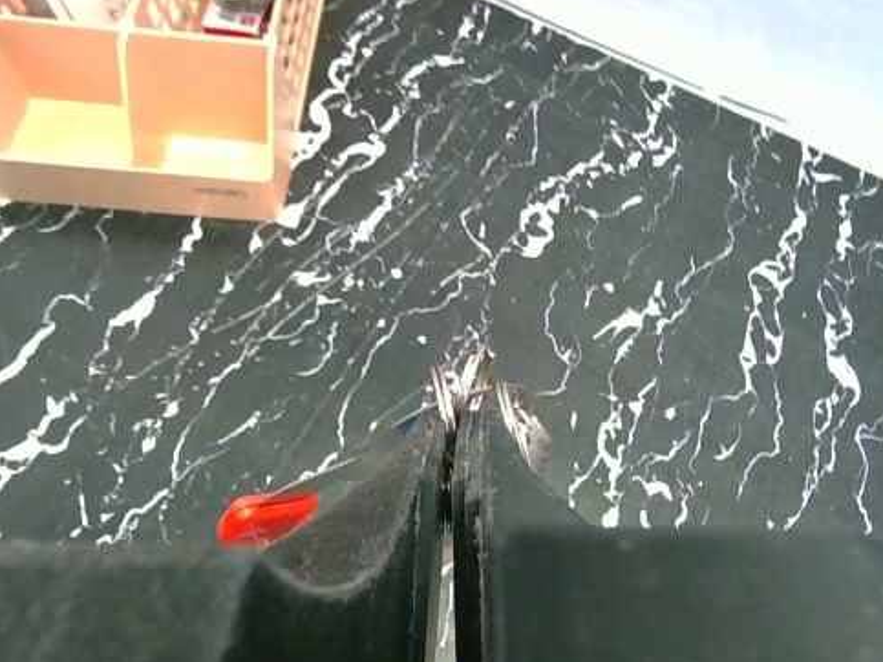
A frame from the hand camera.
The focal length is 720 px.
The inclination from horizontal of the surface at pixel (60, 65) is 89 deg.
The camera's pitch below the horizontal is 63 deg.
